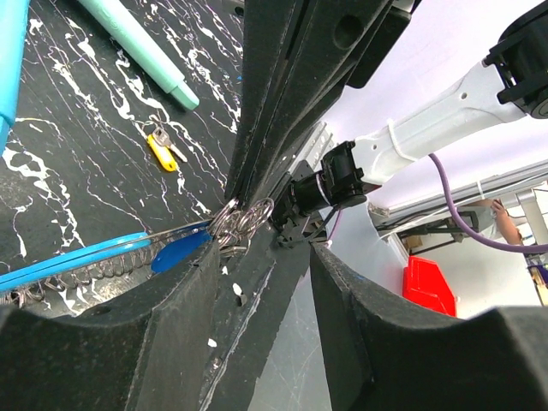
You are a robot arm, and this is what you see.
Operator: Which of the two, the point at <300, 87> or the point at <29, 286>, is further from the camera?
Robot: the point at <29, 286>
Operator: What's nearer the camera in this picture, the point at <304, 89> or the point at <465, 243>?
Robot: the point at <304, 89>
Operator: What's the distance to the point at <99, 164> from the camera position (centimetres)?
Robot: 33.1 cm
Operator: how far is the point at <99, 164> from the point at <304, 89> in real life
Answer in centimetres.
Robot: 28.2 cm
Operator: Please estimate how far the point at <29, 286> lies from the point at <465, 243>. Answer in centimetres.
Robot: 312.3 cm
